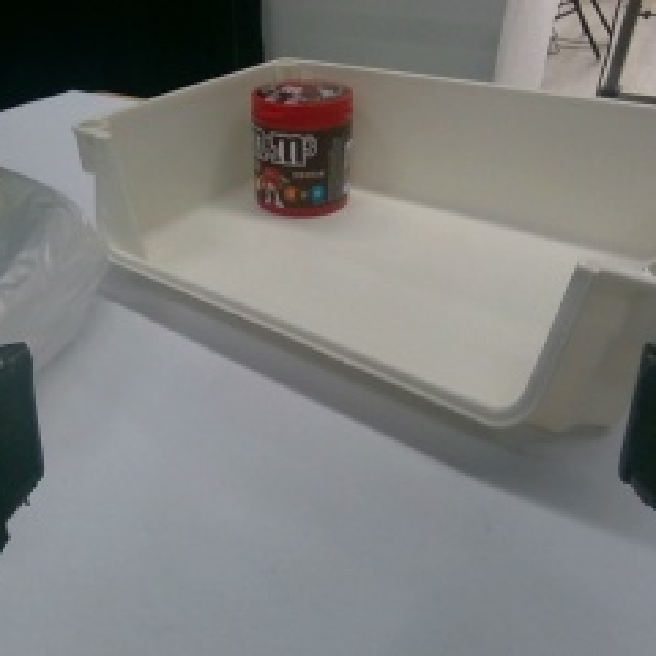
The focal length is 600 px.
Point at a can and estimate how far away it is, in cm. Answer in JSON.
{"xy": [302, 107], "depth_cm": 35.2}
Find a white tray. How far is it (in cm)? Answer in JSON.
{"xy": [517, 252], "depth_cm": 34.6}
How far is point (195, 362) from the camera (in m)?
0.28
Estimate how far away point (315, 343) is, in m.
0.25
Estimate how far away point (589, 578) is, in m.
0.19
